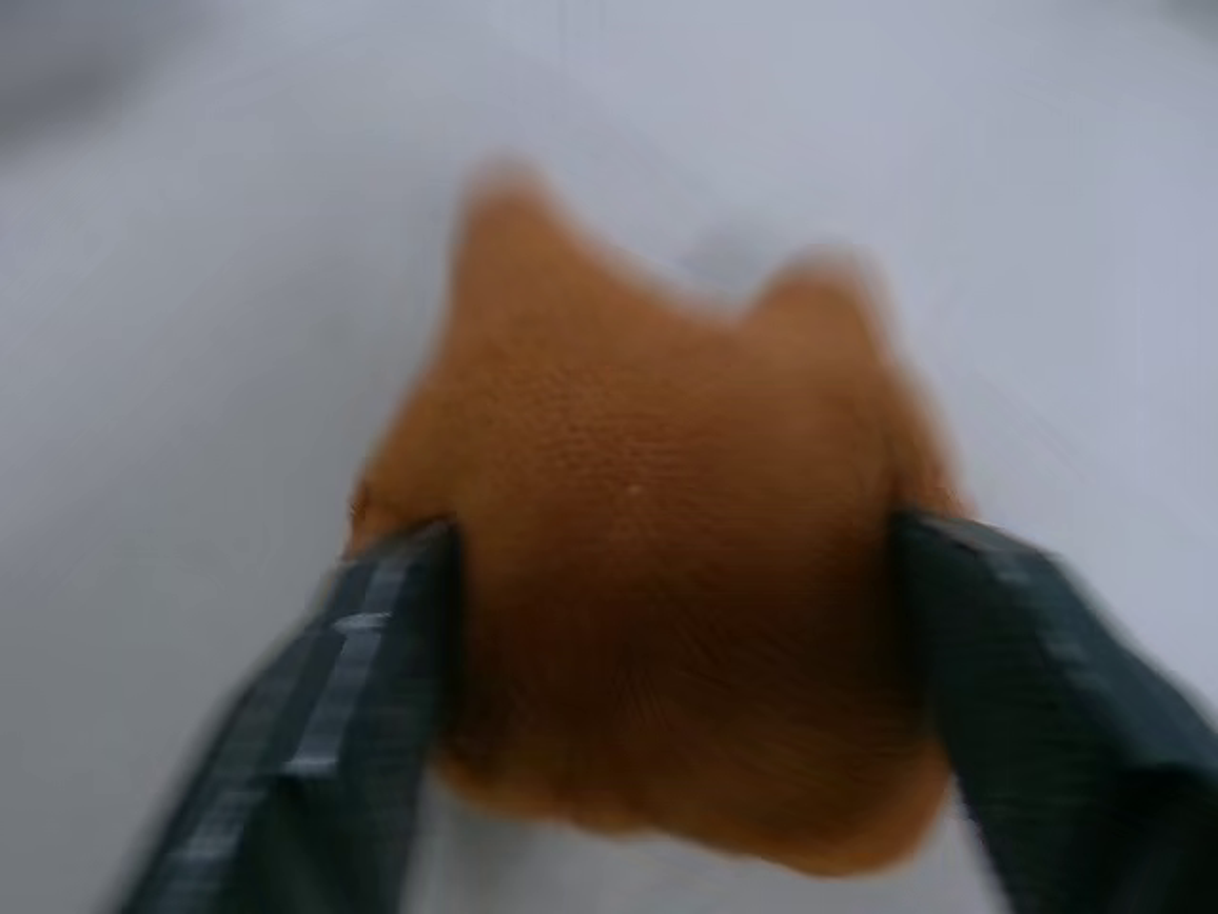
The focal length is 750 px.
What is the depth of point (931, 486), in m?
0.10
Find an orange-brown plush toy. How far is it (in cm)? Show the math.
Location: (670, 480)
Edge pixels: (368, 466), (888, 567)
Apparent size = √((888 − 368)² + (567 − 466)²) = 530 px
Real size ≈ 7.0 cm
Distance from the camera = focal length × real size / apparent size = 750 × 7.0 / 530 = 9.9 cm
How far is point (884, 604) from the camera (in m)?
0.09
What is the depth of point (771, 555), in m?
0.09
